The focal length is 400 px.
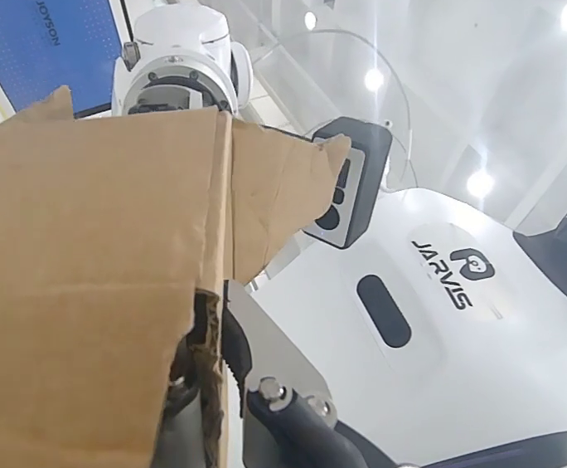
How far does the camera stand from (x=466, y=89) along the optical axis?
4738mm

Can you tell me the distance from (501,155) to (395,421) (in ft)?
16.660

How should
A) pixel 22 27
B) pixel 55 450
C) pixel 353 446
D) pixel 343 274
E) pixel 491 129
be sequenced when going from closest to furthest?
pixel 55 450 < pixel 353 446 < pixel 343 274 < pixel 22 27 < pixel 491 129

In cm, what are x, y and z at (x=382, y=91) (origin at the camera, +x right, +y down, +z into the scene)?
(122.6, -177.2, 545.6)

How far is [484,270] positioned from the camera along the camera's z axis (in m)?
0.338

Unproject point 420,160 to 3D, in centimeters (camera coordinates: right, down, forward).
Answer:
(170.2, -90.2, 540.8)

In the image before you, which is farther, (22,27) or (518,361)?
(22,27)

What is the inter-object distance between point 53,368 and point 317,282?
33.2 centimetres

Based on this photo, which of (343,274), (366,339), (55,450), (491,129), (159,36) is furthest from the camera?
(491,129)

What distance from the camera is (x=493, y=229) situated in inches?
15.36

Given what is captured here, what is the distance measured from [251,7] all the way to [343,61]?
1.969 meters

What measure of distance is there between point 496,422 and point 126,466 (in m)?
0.316

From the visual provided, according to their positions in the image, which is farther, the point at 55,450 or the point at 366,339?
the point at 366,339

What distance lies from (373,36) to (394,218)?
556.9 centimetres

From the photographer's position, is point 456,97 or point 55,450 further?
point 456,97

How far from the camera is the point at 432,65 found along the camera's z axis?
16.134 feet

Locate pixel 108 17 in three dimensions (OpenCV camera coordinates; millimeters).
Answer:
(-1187, -1476, 2707)

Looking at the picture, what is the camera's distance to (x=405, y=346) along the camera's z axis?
32.3cm

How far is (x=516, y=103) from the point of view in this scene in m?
4.485

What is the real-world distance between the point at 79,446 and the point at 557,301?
0.393 m

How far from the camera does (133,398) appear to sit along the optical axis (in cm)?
6.5

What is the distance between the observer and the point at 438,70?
16.075ft

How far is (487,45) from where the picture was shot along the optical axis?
4440 millimetres
